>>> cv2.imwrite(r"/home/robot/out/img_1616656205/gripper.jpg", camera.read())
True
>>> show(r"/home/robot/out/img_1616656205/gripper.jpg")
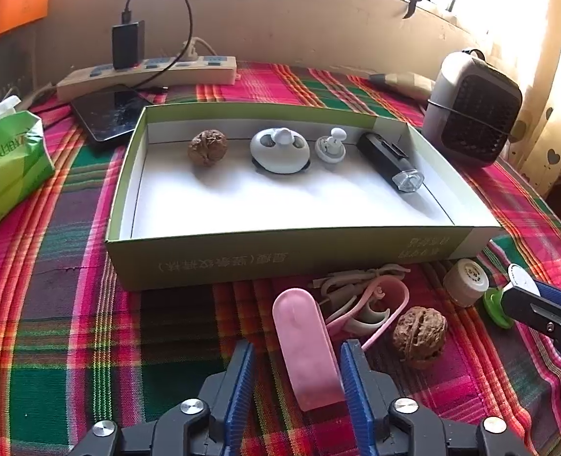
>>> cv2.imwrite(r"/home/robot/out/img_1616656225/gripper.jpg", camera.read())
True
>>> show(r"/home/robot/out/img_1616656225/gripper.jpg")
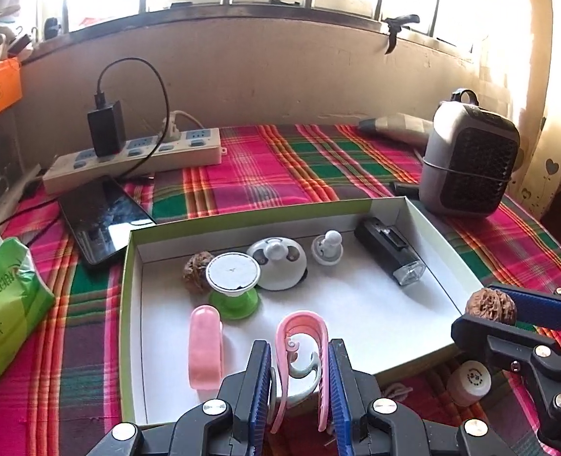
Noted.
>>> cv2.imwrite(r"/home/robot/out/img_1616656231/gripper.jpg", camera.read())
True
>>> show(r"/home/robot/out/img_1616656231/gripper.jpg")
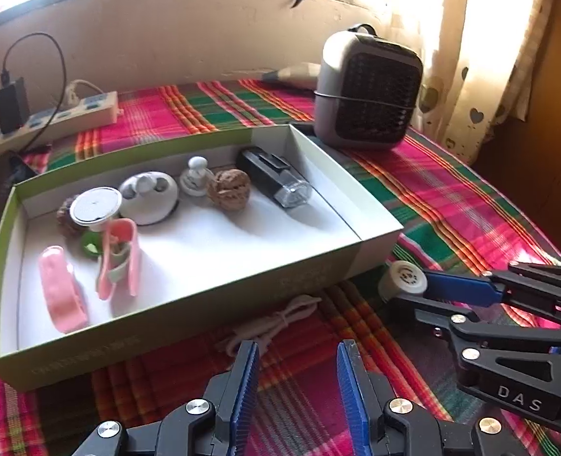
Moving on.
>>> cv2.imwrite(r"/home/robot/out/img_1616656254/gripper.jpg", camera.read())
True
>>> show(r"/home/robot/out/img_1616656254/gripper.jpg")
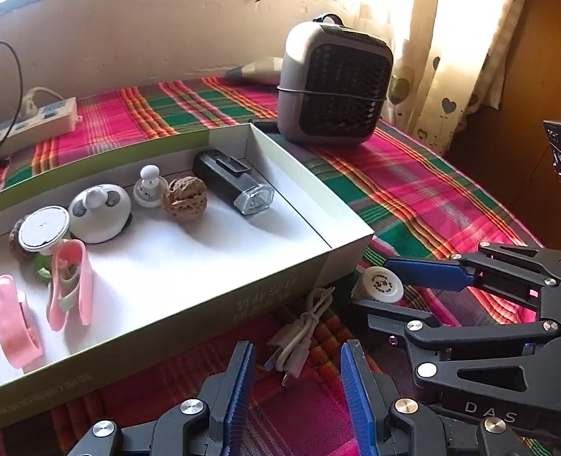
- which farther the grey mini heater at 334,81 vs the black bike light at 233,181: the grey mini heater
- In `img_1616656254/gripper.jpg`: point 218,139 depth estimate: 24cm
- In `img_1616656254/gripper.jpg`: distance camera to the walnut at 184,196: 18cm
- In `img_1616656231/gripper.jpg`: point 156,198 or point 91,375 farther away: point 156,198
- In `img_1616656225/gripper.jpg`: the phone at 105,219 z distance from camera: 26cm
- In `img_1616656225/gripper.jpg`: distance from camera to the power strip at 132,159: 34cm
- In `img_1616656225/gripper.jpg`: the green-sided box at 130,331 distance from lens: 15cm
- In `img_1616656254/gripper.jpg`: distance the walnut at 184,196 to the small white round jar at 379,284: 13cm
